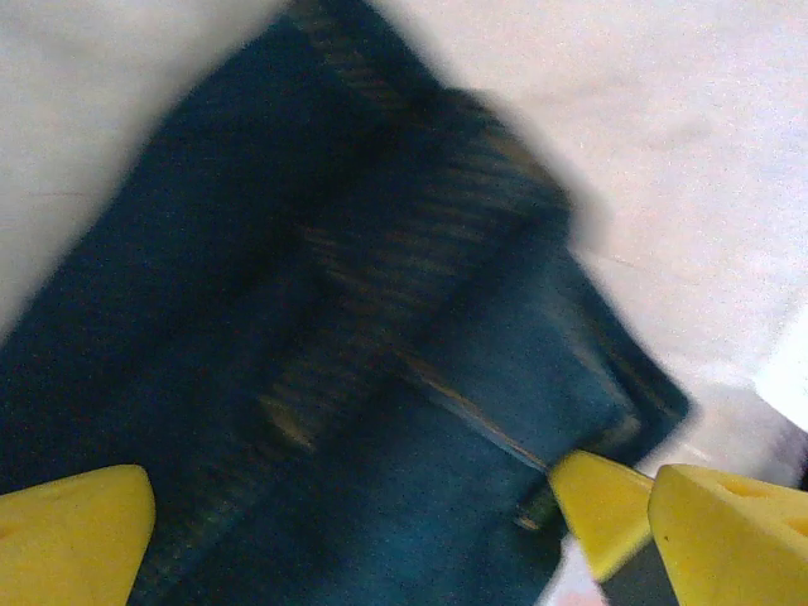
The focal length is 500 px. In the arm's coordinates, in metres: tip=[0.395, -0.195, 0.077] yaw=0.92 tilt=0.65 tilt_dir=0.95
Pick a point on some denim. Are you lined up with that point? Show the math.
Denim: at (326, 316)
Spot straight below the gripper: (277, 370)
Gap right in the picture ~ 0.007 m
Gap up in the picture ~ 0.020 m
Picture right, in the arm's axes = (cos(yaw), sin(yaw)) = (cos(0.92), sin(0.92)) = (0.606, 0.796)
Picture up, in the arm's axes = (-sin(yaw), cos(yaw)) = (-0.796, 0.606)
Move = gap right * picture right + gap up * picture up = 0.007 * (0.606, 0.796) + 0.020 * (-0.796, 0.606) = (-0.012, 0.018) m
Target = tip + move = (0.395, -0.195) + (-0.012, 0.018) = (0.383, -0.177) m
Distance to move = sqrt((-0.012)**2 + 0.018**2) = 0.022 m
Lined up (within 0.02 m)? 0.022 >= 0.02, so no
